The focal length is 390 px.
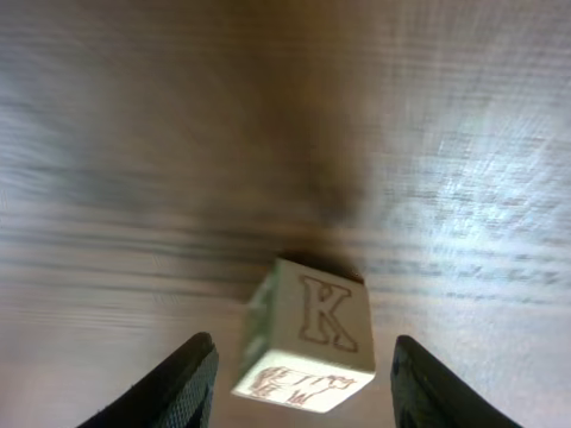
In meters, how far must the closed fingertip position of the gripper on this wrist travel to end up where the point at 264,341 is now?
0.009

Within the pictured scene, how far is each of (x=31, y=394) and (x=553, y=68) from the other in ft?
0.788

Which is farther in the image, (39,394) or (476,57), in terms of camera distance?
(39,394)

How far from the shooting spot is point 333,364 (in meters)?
0.096

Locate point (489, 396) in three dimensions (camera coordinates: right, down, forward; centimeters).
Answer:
(9.2, 8.2, 16.9)

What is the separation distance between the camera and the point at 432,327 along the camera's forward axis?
0.133 metres

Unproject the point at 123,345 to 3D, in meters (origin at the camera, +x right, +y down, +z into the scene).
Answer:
(-0.063, 0.051, 0.153)

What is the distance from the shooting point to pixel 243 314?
0.437 feet

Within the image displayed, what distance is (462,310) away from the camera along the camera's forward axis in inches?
4.95

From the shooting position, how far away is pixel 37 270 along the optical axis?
0.123m

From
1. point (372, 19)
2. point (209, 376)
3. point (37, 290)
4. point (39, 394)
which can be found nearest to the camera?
point (372, 19)

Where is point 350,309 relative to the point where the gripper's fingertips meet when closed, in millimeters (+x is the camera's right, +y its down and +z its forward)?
(15, -7, 14)

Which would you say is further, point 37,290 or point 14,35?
point 37,290

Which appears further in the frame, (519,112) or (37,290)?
(37,290)

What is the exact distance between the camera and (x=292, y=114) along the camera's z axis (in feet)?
0.266

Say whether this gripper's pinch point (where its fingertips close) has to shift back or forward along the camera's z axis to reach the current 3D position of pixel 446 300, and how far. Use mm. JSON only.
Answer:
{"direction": "forward", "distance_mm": 27}

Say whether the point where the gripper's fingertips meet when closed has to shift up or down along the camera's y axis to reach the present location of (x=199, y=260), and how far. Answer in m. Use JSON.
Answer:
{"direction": "up", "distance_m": 0.021}

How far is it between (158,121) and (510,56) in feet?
0.235

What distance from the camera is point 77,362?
16.5 centimetres

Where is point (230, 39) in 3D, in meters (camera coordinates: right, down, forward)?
(-0.010, -0.032, 0.072)

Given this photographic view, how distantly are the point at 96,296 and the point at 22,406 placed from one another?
0.123 meters

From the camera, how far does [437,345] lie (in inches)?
5.56

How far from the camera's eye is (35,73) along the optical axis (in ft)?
0.258

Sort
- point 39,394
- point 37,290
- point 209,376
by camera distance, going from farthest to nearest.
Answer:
1. point 39,394
2. point 37,290
3. point 209,376
